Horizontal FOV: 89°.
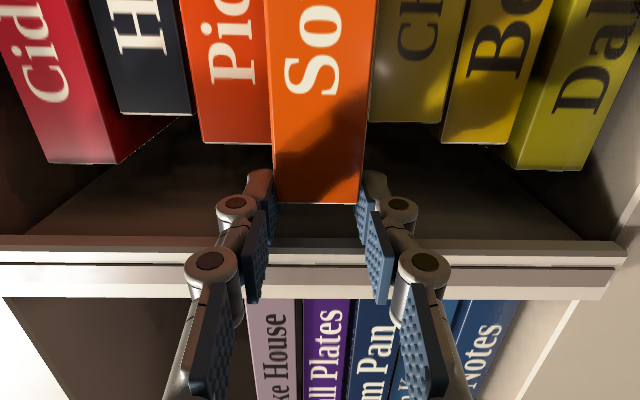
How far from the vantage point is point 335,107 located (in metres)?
0.117

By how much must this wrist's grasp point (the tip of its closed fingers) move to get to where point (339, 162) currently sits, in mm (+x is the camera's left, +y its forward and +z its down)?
(-9, -11, -20)

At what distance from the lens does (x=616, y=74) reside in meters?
0.145

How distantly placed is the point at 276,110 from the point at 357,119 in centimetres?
3.0

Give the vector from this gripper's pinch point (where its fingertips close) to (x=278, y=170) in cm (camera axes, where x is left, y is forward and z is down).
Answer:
(1.5, -1.0, -1.7)

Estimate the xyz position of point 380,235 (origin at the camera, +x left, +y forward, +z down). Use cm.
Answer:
(-2.0, 10.8, 1.2)

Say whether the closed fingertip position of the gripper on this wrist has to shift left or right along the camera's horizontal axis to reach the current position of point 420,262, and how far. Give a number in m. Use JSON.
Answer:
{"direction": "right", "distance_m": 0.030}

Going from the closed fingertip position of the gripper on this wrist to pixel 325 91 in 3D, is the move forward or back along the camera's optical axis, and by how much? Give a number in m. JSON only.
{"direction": "back", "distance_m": 0.025}

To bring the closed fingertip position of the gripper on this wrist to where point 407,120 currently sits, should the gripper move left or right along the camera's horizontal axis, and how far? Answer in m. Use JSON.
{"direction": "right", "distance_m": 0.043}

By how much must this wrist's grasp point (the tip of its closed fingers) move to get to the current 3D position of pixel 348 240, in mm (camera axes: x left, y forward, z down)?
(-15, 13, 14)

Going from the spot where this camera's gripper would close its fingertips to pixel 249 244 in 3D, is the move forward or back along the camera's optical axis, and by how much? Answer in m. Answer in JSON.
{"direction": "back", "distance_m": 0.037}

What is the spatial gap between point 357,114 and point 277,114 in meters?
0.029

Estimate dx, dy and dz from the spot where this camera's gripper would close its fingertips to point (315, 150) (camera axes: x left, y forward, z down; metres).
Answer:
(0.001, -0.014, -0.024)

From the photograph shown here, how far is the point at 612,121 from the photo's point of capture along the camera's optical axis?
0.526 ft

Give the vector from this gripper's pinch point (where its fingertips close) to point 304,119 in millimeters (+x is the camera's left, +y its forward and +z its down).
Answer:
(4, -20, -35)

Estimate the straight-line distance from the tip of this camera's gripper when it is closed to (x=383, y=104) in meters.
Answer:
0.059

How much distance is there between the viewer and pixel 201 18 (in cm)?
13.2

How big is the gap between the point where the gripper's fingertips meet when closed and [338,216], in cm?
5.0

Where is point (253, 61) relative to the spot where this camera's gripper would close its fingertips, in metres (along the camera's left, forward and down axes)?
(0.027, 0.000, -0.065)

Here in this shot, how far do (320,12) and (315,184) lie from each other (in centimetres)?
6.1
